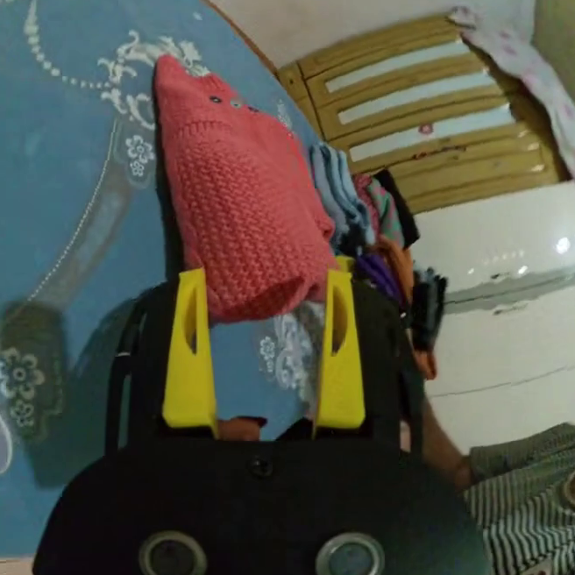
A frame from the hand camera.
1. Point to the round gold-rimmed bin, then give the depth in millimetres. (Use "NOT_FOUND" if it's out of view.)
NOT_FOUND
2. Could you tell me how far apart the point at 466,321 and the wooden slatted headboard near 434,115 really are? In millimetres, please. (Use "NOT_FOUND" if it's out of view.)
The distance separating the point at 466,321 and the wooden slatted headboard near 434,115 is roughly 2000 mm.
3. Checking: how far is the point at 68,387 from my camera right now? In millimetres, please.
Looking through the camera, the point at 68,387 is about 186 mm away.
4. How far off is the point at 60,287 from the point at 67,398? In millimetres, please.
distance from the point at 67,398 to the point at 60,287 is roughly 124 mm
